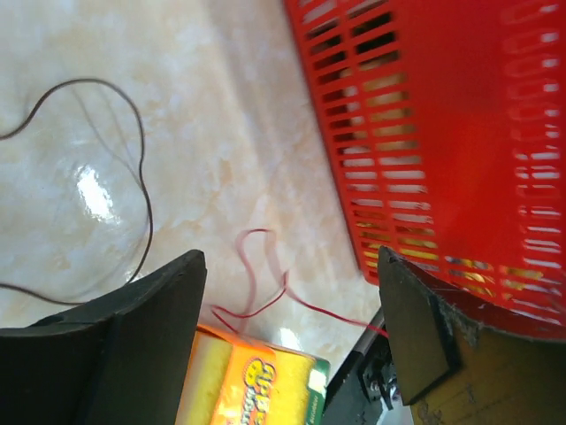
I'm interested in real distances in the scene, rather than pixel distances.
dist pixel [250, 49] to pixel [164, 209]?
It comes to 6.5 inches.
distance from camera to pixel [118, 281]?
8.7 inches.
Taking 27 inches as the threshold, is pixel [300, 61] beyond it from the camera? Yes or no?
No
